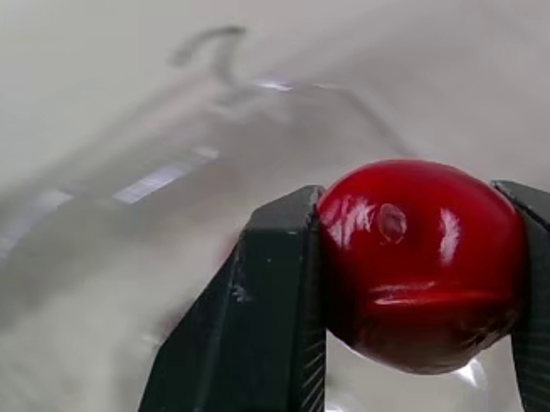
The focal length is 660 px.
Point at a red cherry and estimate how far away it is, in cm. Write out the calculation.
Position in the image: (423, 242)
Edge pixels: (421, 162), (421, 372)
Span in pixels = 372 - 162 = 210 px
Actual span ≈ 2.7 cm
Depth = focal length · actual span / span in pixels = 660 · 2.7 / 210 = 8.5 cm
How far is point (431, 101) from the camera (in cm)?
33.1
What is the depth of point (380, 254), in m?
0.081
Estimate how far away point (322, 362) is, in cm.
7.7
